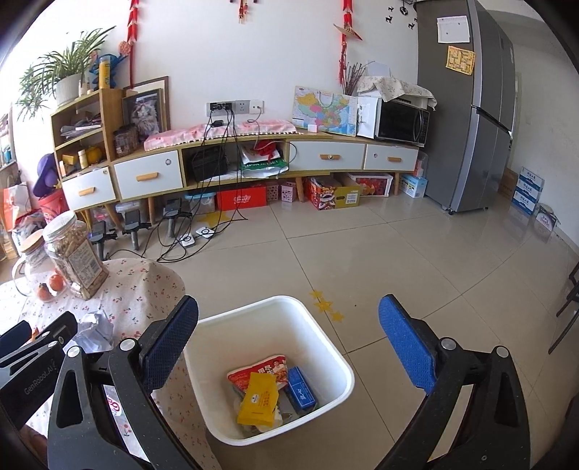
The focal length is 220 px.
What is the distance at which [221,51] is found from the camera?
35.42 inches

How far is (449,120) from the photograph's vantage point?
3.589ft

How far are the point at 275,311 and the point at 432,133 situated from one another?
1.651 metres

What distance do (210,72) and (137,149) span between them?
23.53 inches

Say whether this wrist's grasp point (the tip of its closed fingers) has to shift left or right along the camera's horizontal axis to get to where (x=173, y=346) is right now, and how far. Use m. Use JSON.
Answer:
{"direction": "left", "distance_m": 0.050}

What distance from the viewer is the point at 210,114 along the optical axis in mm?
1082

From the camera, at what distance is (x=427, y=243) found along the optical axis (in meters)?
1.011

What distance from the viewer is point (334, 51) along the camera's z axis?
1039 millimetres

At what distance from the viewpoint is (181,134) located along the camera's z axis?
932 millimetres

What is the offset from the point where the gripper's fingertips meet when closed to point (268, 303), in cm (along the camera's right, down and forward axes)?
(-3.9, 8.4, 26.0)

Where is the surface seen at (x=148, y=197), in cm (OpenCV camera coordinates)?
(-73.8, -20.3, 98.8)

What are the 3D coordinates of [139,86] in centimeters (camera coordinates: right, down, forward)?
(-86.3, -86.4, 83.9)

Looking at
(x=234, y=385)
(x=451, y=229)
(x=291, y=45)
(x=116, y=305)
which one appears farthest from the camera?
(x=451, y=229)

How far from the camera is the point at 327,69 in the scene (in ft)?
3.641

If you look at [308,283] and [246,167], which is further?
[246,167]

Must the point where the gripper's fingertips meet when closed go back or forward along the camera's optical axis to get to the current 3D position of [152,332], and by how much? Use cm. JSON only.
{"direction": "back", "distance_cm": 5.8}

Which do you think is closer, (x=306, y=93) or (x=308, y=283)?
(x=308, y=283)

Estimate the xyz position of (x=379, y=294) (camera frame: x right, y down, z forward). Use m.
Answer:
(0.323, 0.209, 0.740)

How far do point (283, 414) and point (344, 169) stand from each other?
3.993 ft

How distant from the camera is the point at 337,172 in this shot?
1.381m

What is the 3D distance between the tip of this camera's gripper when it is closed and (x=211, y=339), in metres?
0.304

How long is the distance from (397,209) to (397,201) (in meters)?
0.119

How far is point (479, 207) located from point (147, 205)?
238.4 centimetres

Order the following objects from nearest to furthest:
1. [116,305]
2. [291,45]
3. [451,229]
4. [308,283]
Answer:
[116,305] → [308,283] → [291,45] → [451,229]

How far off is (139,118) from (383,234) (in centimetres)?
150.1

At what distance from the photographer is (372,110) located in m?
1.088

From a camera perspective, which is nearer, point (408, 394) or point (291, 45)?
point (408, 394)
